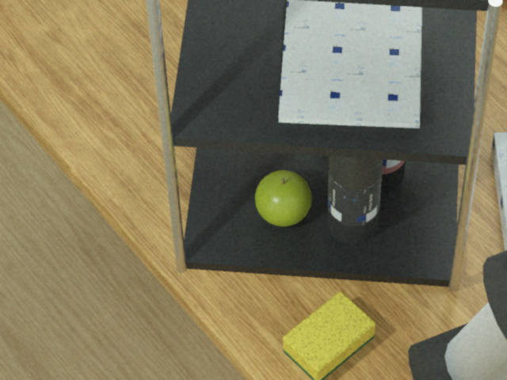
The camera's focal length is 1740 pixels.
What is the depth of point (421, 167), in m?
2.105
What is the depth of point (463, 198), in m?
1.864
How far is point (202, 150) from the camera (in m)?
2.125
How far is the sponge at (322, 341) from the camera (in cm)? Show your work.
True size ≈ 9.5 cm
Edges: (296, 364), (360, 310)
Apparent size = √((360 − 296)² + (364 − 310)²) = 84 px
Depth = focal length × true size ÷ apparent size = 1740 × 9.5 ÷ 84 = 196.8 cm
